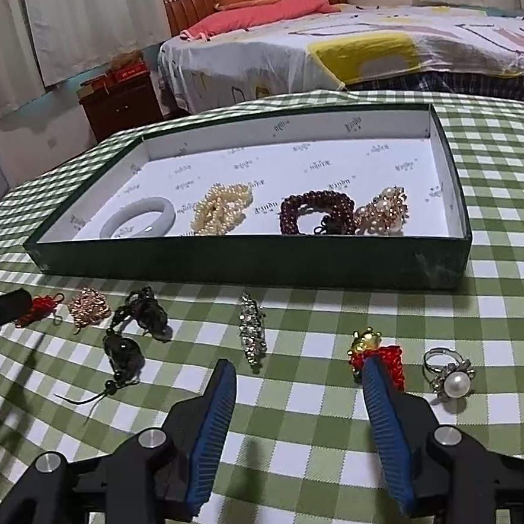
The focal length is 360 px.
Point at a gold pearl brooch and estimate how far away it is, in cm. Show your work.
Pixel: (218, 213)
Endpoints: (194, 209), (245, 209)
Span in the image = 245 - 194 = 51 px
Physical span ≈ 3.7 cm
Distance from the camera = focal length × physical span / span in the image = 360 × 3.7 / 51 = 26.1 cm
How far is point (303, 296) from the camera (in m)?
0.196
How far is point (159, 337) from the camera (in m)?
0.191
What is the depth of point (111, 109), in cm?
180.0
